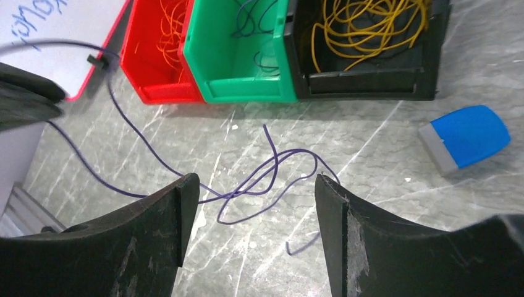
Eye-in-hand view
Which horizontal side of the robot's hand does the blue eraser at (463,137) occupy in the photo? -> right
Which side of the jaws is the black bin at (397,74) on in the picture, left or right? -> right
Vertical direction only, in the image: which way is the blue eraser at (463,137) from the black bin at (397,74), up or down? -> down
